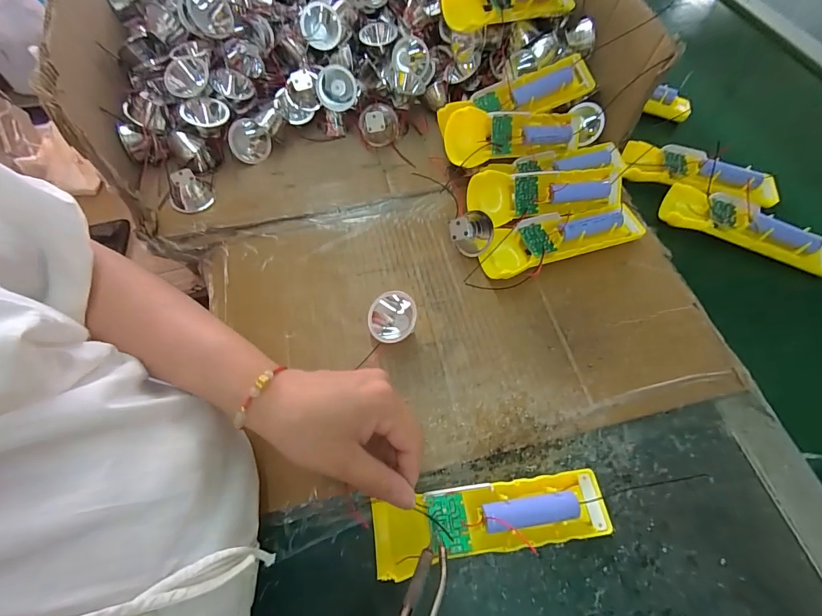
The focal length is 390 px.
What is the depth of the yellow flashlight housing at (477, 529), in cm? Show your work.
Opposite edges: (375, 545), (606, 503)
Actual size ≈ 15.8 cm
Size in the image = √((606 − 375)² + (545 − 503)²) = 235 px
Depth = focal length × actual size ÷ size in the image = 390 × 15.8 ÷ 235 = 26.2 cm
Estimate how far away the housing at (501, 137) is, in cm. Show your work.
Opposite edges: (441, 136), (577, 136)
Actual size ≈ 13.8 cm
Size in the image = 577 − 441 = 136 px
Depth = focal length × actual size ÷ size in the image = 390 × 13.8 ÷ 136 = 39.6 cm
